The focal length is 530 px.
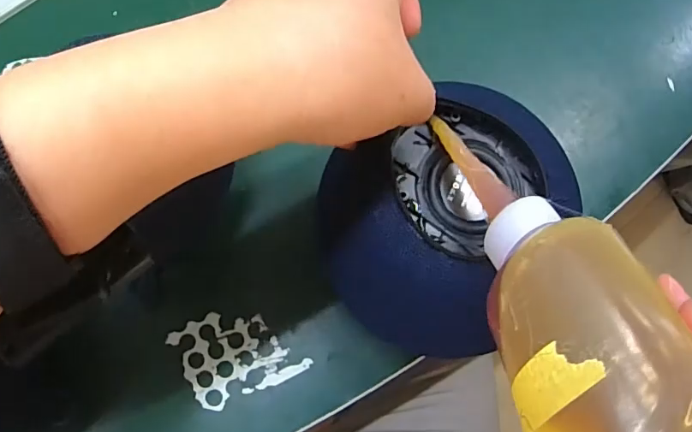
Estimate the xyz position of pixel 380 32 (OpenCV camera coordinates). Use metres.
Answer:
(0.012, -0.054, 0.150)

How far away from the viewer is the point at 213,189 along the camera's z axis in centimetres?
31.4

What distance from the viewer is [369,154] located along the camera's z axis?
22.7cm

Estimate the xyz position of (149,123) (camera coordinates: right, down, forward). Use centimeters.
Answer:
(-4.4, -2.2, 11.4)

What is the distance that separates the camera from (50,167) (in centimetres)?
10.4

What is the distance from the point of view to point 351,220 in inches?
9.07

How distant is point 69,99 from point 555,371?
0.14 meters

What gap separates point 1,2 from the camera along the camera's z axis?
1.183 feet

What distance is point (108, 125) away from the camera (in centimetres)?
10.9

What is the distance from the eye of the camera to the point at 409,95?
0.16 metres

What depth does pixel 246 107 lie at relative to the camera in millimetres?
126

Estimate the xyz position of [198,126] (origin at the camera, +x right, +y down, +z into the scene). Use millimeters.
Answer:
(-35, -22, 121)

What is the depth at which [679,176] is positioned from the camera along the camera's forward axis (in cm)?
105.7
